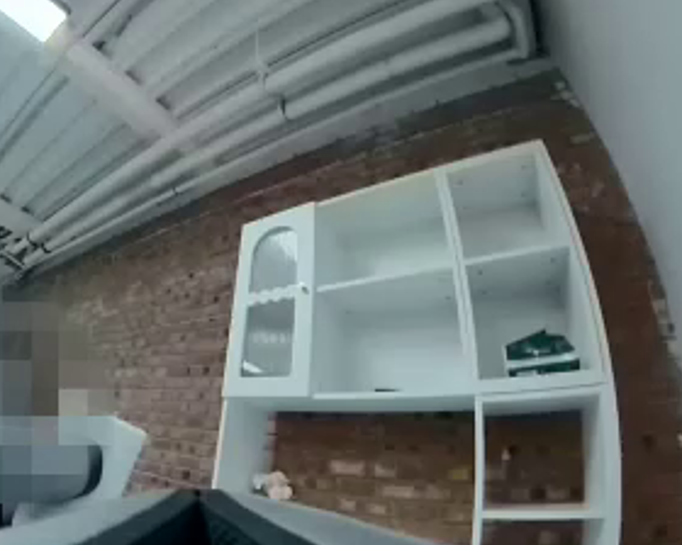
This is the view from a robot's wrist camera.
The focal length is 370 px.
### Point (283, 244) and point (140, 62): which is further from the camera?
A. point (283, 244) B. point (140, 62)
B

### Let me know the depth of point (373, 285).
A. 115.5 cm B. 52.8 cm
A

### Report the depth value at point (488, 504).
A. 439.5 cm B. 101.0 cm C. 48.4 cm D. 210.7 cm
B

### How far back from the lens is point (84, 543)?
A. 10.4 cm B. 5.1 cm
B

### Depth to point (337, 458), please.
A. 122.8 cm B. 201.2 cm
A

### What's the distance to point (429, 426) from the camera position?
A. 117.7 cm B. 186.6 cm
A

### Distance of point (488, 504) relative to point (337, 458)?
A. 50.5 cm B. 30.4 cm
A

